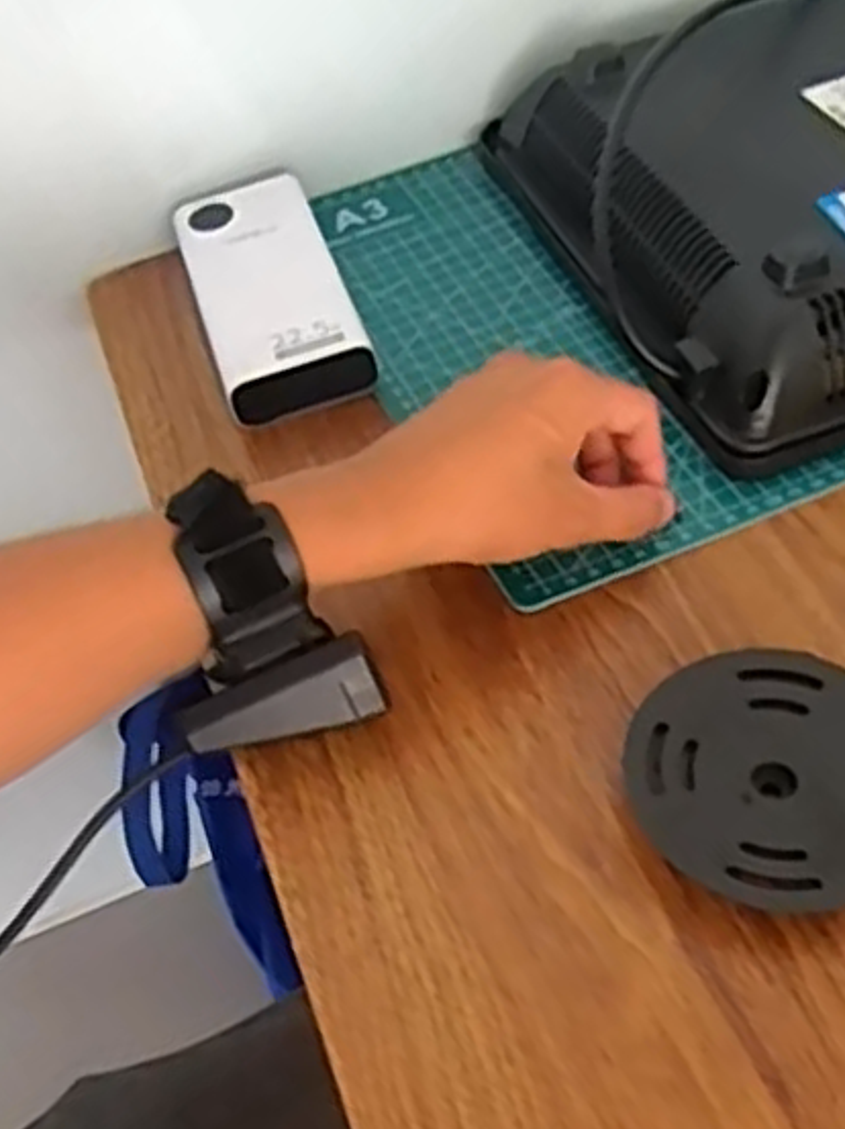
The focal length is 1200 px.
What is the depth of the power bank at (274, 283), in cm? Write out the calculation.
Opposite edges: (239, 185), (314, 409)
Physical size ≈ 11.0 cm
Apparent size = √((314 − 239)² + (409 − 185)²) = 236 px
Depth = focal length × physical size / apparent size = 1200 × 11.0 / 236 = 55.9 cm
